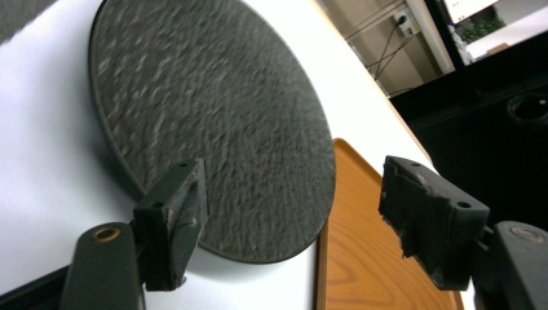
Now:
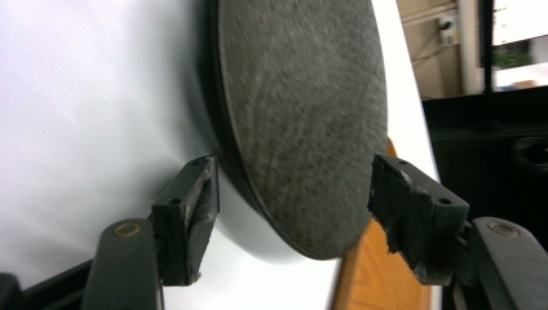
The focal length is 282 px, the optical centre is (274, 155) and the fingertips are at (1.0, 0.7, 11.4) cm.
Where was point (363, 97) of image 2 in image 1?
[295, 110]
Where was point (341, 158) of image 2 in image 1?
[281, 169]
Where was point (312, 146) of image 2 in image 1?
[241, 166]
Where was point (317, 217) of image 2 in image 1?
[258, 227]
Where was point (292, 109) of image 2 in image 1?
[209, 139]
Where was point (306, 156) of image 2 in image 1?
[236, 176]
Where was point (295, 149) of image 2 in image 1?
[219, 173]
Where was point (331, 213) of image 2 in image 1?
[277, 220]
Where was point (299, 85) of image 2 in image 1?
[213, 118]
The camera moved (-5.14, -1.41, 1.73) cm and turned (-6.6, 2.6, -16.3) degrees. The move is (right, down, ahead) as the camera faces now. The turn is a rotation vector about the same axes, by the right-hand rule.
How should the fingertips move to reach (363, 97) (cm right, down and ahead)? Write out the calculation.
Same point in image 1: (295, 110)
Lens distortion: small
Corrected for the turn = (295, 110) rotated by (6.6, -2.6, 16.3) degrees = (299, 83)
Shift in x = 299 - 363 = -64 px
Pixels from centre = 299 - 274 = 25 px
Depth = (focal length * move right - pixels from centre * move ahead) / shift = (282 * (-5.14) - 25 * 1.73) / (-64) = (-1449.48 - 43.25) / (-64) = -1492.73 / (-64) = 23.3 cm
Right of the camera = (x - centre x) * depth / focal length = (363 - 274) * 23.3 / 282 = 7.4 cm
Down from the camera = (y - centre y) * depth / focal length = (97 - 155) * 23.3 / 282 = -4.8 cm
From the fingertips = (right, down, depth) - fingertips = (7.4, -4.8, 23.3) - (1.0, 0.7, 11.4) = (6.4, -5.5, 11.9) cm
Is that point where the fingertips would close? no
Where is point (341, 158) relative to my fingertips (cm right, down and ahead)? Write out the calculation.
Same point in image 1: (281, 169)
Lens distortion: small
Corrected for the turn = (281, 169) rotated by (6.6, -2.6, 16.3) degrees = (269, 137)
Shift in x = 269 - 341 = -72 px
Pixels from centre = 269 - 274 = -5 px
Depth = (focal length * move right - pixels from centre * move ahead) / shift = (282 * (-5.14) - (-5) * 1.73) / (-72) = (-1449.48 - (-8.65)) / (-72) = -1440.83 / (-72) = 20.0 cm
Right of the camera = (x - centre x) * depth / focal length = (341 - 274) * 20.0 / 282 = 4.8 cm
Down from the camera = (y - centre y) * depth / focal length = (158 - 155) * 20.0 / 282 = 0.2 cm
From the fingertips = (right, down, depth) - fingertips = (4.8, 0.2, 20.0) - (1.0, 0.7, 11.4) = (3.8, -0.5, 8.6) cm
Is that point where the fingertips would close? no
